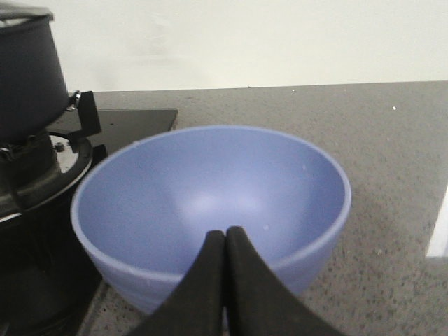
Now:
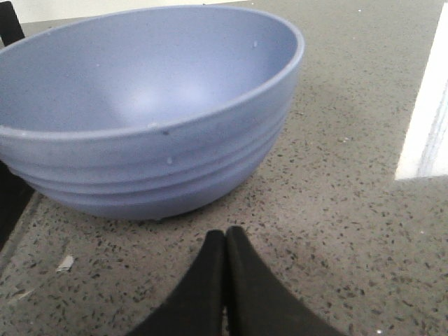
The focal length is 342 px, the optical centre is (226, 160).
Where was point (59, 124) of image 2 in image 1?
[134, 220]
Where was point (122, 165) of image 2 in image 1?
hidden
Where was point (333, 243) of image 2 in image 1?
out of view
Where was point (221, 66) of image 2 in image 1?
[271, 177]
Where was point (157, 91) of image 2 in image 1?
[213, 190]
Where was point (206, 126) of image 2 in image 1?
hidden
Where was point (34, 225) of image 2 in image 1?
[104, 309]
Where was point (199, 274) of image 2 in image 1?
on the gripper
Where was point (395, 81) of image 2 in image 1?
[427, 192]
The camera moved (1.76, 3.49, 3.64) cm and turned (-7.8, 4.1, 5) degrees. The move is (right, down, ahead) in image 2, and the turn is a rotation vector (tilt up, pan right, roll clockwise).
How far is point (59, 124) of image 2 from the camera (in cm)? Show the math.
Match in image 1: (134, 220)
Lens distortion: small
With the camera's turn undone = (134, 220) rotated by (7.8, -4.1, -5) degrees = (113, 183)
Disparity in y = 183 - 124 = 59 px
Pixels from centre = 183 - 160 = 23 px
Depth = (focal length × move down - pixels from centre × move ahead) / disparity = (342 × 3.49 - 23 × 3.64) / 59 = (1193.58 - 83.72) / 59 = 1109.86 / 59 = 18.8 cm
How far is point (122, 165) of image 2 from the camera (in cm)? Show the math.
Match in image 1: hidden, so can't triangulate
Depth ≈ 10.5 cm
